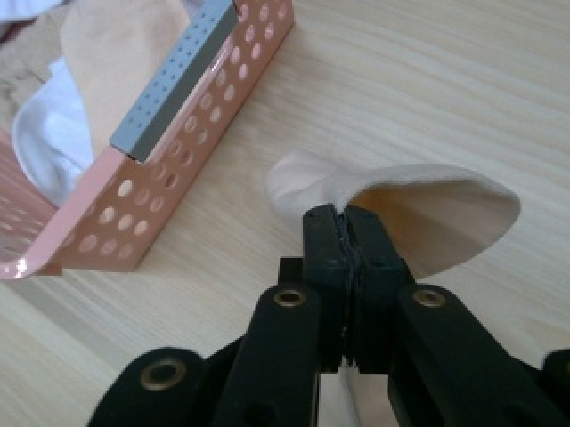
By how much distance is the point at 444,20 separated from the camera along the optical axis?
231 mm

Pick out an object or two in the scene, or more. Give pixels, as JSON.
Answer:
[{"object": "beige sock", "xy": [426, 217]}]

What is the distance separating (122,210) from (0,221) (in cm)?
6.3

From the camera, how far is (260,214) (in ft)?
0.735

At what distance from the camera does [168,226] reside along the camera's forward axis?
9.17 inches

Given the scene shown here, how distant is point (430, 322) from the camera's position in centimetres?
6.3

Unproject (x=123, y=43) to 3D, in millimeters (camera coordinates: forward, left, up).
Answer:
(219, 90, 95)

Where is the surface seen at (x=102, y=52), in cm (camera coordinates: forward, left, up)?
(22.3, 10.3, 9.1)

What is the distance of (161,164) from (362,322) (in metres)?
0.152

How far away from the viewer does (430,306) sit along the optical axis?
0.068 metres

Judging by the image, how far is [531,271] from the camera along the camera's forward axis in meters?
0.190

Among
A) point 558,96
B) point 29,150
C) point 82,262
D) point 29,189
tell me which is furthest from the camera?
point 29,189

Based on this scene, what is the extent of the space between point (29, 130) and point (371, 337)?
243mm

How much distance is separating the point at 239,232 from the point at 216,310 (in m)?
0.045

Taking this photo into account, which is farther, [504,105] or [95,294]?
[95,294]

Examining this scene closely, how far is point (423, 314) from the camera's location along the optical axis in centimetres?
6.6

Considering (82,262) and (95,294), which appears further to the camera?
(95,294)

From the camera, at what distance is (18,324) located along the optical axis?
0.237 metres
